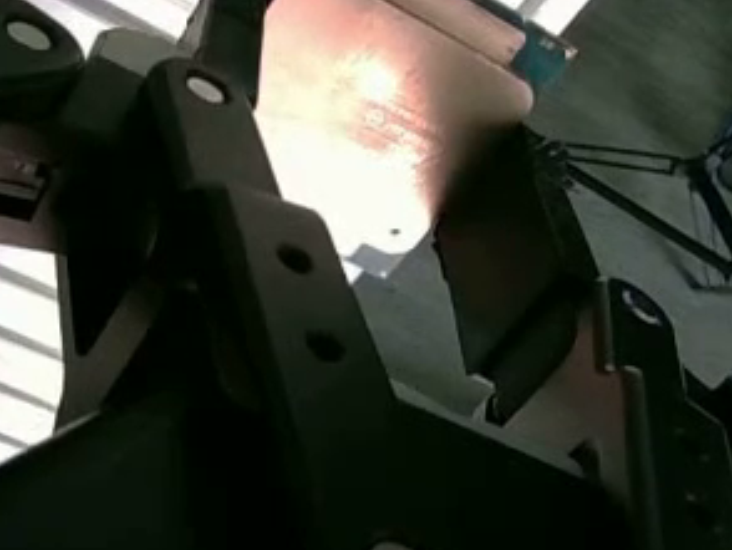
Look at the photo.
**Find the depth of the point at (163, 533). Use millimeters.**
approx. 68 millimeters

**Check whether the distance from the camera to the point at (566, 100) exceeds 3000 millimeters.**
no

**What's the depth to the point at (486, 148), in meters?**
approx. 0.152 meters

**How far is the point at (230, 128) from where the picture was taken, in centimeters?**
approx. 10.2 centimeters

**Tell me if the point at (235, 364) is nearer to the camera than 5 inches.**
yes

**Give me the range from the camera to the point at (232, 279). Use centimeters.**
approx. 8.1 centimeters

